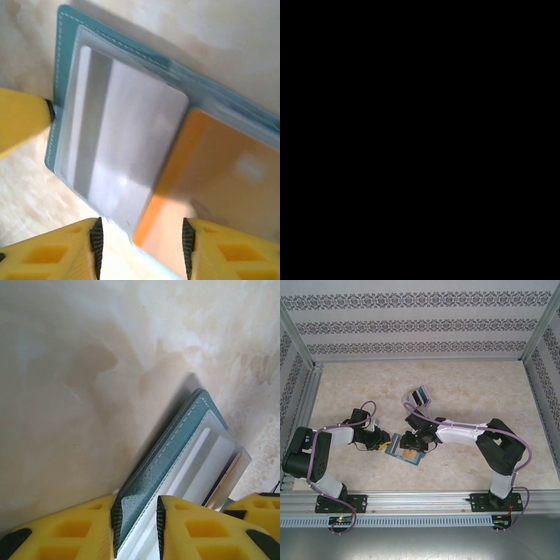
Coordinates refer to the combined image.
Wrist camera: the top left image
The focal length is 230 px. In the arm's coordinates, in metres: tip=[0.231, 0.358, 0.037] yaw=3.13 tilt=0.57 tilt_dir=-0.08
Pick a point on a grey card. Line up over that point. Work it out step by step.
Grey card: at (130, 128)
Going straight down, the gripper lands at: (166, 202)
Error right in the image: about -0.021 m
Error up in the image: about 0.033 m
Image right, in the arm's axes = (cos(yaw), sin(yaw)) = (cos(3.13), sin(3.13)) = (-1.000, 0.012)
Image up, in the arm's axes = (-sin(yaw), cos(yaw)) = (-0.012, -1.000)
Move = error right * image right + error up * image up = -0.021 * (-1.000, 0.012) + 0.033 * (-0.012, -1.000) = (0.021, -0.033) m
Goal = tip + move = (0.231, 0.358) + (0.021, -0.033) = (0.252, 0.325) m
Length of the move = sqrt(0.021^2 + (-0.033)^2) = 0.039 m
Already lined up (within 0.02 m)? 0.039 >= 0.02, so no
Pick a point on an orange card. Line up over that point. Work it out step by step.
Orange card: at (235, 181)
Going straight down, the gripper lands at: (166, 202)
Error right in the image: about 0.028 m
Error up in the image: about 0.020 m
Image right, in the arm's axes = (cos(yaw), sin(yaw)) = (cos(3.13), sin(3.13)) = (-1.000, 0.012)
Image up, in the arm's axes = (-sin(yaw), cos(yaw)) = (-0.012, -1.000)
Move = error right * image right + error up * image up = 0.028 * (-1.000, 0.012) + 0.020 * (-0.012, -1.000) = (-0.028, -0.020) m
Goal = tip + move = (0.231, 0.358) + (-0.028, -0.020) = (0.203, 0.338) m
Length of the move = sqrt((-0.028)^2 + (-0.020)^2) = 0.034 m
Already lined up (within 0.02 m)? 0.034 >= 0.02, so no
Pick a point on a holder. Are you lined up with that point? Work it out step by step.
Holder: at (65, 70)
Going straight down, the gripper lands at: (166, 202)
Error right in the image: about -0.062 m
Error up in the image: about 0.056 m
Image right, in the arm's axes = (cos(yaw), sin(yaw)) = (cos(3.13), sin(3.13)) = (-1.000, 0.012)
Image up, in the arm's axes = (-sin(yaw), cos(yaw)) = (-0.012, -1.000)
Move = error right * image right + error up * image up = -0.062 * (-1.000, 0.012) + 0.056 * (-0.012, -1.000) = (0.061, -0.057) m
Goal = tip + move = (0.231, 0.358) + (0.061, -0.057) = (0.292, 0.301) m
Length of the move = sqrt(0.061^2 + (-0.057)^2) = 0.083 m
Lined up (within 0.02 m)? 0.083 >= 0.02, so no
